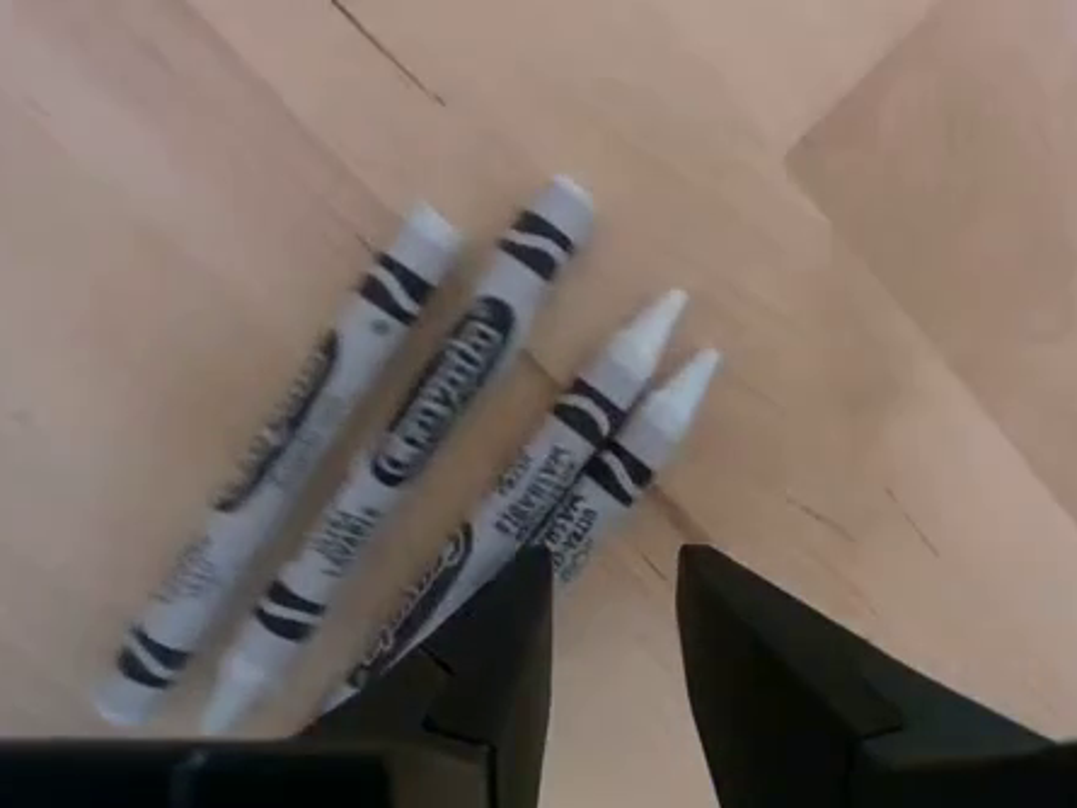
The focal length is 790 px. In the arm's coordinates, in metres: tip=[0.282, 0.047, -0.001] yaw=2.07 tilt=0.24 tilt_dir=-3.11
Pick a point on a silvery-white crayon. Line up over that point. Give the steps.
Silvery-white crayon: pixel (356, 347)
Where the gripper would land: (612, 550)
Gap right in the image ≈ -0.037 m
Gap up in the image ≈ 0.032 m
Image right, in the arm's axes = (cos(yaw), sin(yaw)) = (cos(2.07), sin(2.07)) = (-0.479, 0.878)
Image up, in the arm's axes = (-sin(yaw), cos(yaw)) = (-0.878, -0.479)
Move = gap right * image right + gap up * image up = -0.037 * (-0.479, 0.878) + 0.032 * (-0.878, -0.479) = (-0.010, -0.048) m
New position = tip + move = (0.282, 0.047) + (-0.010, -0.048) = (0.272, -0.001) m
Distance to move = sqrt((-0.010)^2 + (-0.048)^2) = 0.049 m
Lined up before moving (within 0.02 m)? 0.049 >= 0.02, so no
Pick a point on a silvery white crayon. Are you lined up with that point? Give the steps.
Silvery white crayon: pixel (589, 412)
Where the gripper would land: (612, 550)
Gap right in the image ≈ -0.005 m
Gap up in the image ≈ 0.022 m
Image right, in the arm's axes = (cos(yaw), sin(yaw)) = (cos(2.07), sin(2.07)) = (-0.479, 0.878)
Image up, in the arm's axes = (-sin(yaw), cos(yaw)) = (-0.878, -0.479)
Move = gap right * image right + gap up * image up = -0.005 * (-0.479, 0.878) + 0.022 * (-0.878, -0.479) = (-0.017, -0.015) m
New position = tip + move = (0.282, 0.047) + (-0.017, -0.015) = (0.265, 0.032) m
Distance to move = sqrt((-0.017)^2 + (-0.015)^2) = 0.023 m
Lined up (within 0.02 m)? 0.023 >= 0.02, so no
